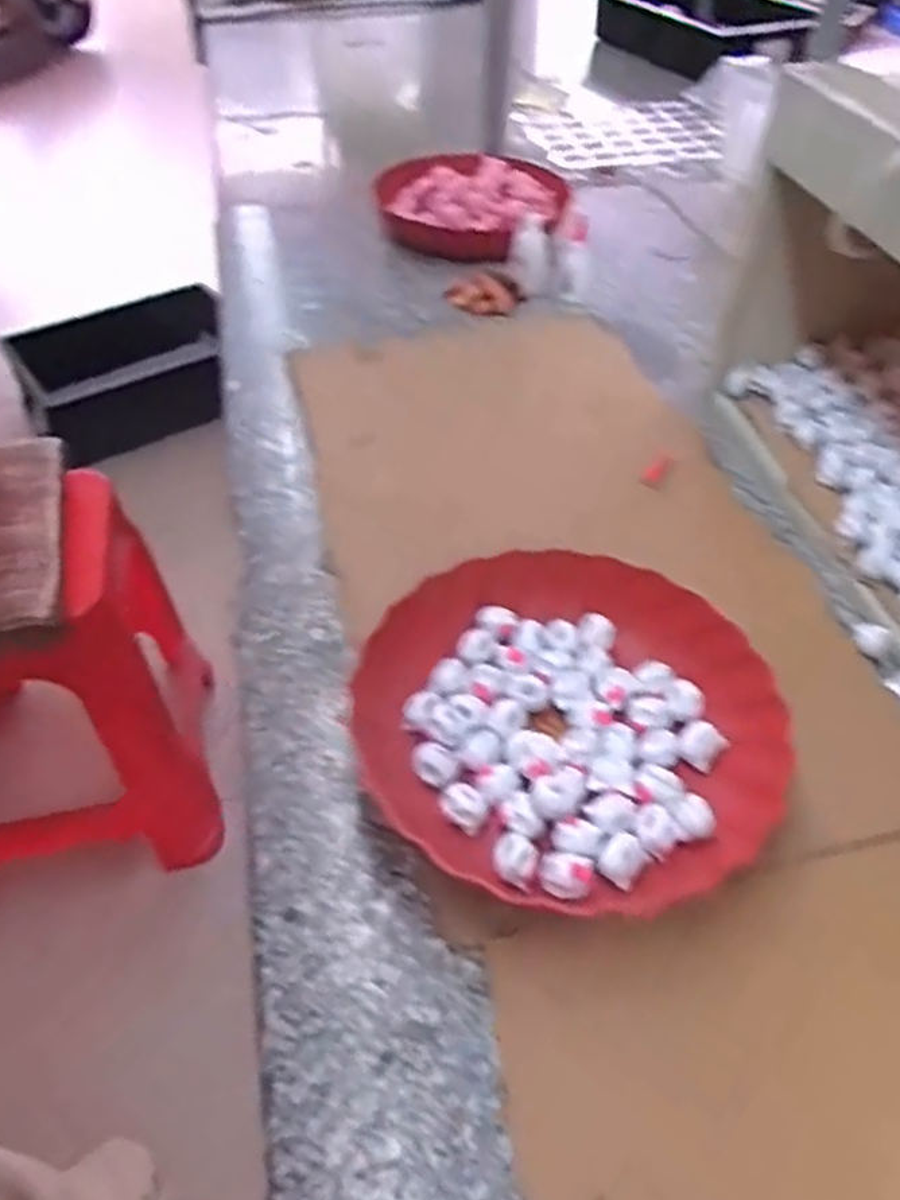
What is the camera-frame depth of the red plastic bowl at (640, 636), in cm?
51.7
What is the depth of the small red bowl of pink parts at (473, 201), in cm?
106.6
